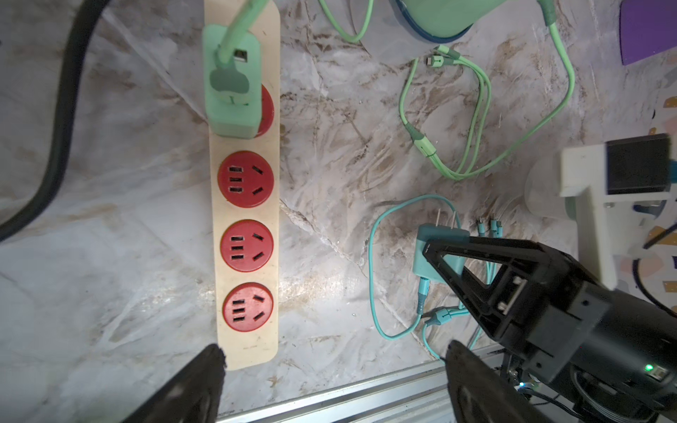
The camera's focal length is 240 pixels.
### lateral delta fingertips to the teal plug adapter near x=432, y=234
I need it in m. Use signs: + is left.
-0.087

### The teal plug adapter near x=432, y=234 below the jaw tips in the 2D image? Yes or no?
No.

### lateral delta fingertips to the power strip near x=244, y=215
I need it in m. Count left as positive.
+0.064

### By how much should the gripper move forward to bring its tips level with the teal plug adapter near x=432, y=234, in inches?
4.7

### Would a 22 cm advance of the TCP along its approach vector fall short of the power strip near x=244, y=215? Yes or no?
No.

